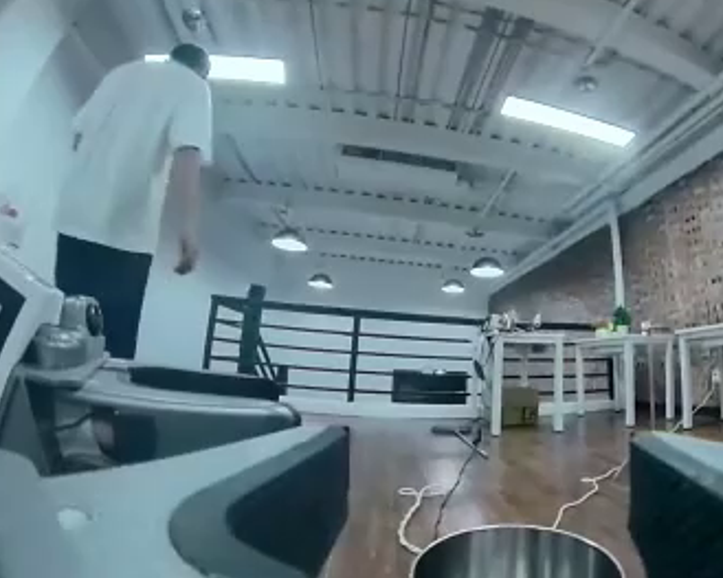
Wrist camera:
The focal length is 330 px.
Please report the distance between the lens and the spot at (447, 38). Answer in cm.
It's 218.7 cm away.
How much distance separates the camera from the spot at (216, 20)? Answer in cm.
I'd estimate 240.8 cm.
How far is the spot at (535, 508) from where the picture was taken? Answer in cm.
I'd say 94.4 cm.
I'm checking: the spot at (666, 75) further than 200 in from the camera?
No.
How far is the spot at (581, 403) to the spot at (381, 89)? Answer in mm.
roughly 3645 mm
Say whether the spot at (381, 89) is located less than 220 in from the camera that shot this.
Yes.
